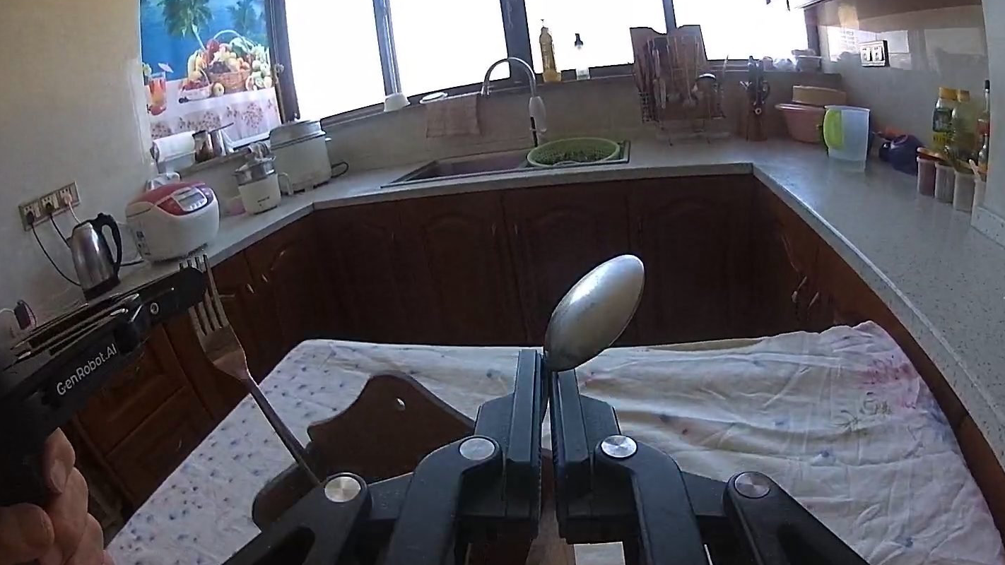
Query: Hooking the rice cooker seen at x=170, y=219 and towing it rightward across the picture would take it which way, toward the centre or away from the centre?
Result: toward the centre
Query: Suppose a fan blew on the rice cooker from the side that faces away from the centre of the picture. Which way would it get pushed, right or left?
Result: right
